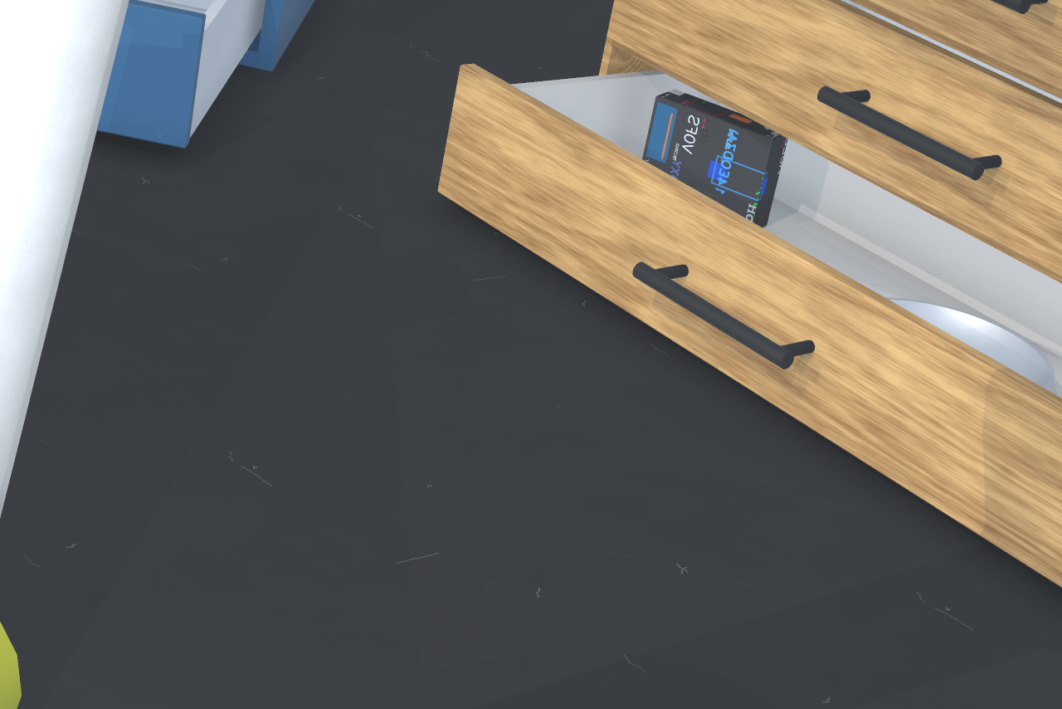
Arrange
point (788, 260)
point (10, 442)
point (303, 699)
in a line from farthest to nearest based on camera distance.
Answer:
1. point (788, 260)
2. point (303, 699)
3. point (10, 442)

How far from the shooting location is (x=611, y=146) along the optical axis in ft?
5.058

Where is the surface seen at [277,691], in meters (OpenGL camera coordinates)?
(-0.116, -0.155, -1.100)

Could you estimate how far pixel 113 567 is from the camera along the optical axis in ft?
3.838

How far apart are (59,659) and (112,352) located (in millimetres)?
321

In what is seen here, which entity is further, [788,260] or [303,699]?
[788,260]

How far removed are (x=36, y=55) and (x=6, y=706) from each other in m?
0.263

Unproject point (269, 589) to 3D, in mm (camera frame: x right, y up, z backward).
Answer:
(-129, -116, -1178)

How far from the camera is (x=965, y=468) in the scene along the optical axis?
1.353 m

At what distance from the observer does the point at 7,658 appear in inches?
32.88

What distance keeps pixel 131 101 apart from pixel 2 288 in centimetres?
93.3

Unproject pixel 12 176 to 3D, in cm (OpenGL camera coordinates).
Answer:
(-15.1, 5.2, -70.0)

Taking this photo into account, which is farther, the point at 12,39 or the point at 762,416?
the point at 762,416

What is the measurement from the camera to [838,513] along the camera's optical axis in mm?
1365

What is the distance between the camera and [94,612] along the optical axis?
1131mm

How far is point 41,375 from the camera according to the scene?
1.337m

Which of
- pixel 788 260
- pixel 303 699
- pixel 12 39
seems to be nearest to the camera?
pixel 12 39

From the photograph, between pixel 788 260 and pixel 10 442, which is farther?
pixel 788 260

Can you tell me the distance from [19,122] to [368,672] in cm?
49.2

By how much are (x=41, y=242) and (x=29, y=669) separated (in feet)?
1.338

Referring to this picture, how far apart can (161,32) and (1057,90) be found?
0.593m

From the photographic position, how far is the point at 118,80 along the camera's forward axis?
1629mm

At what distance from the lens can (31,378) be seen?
0.759 meters
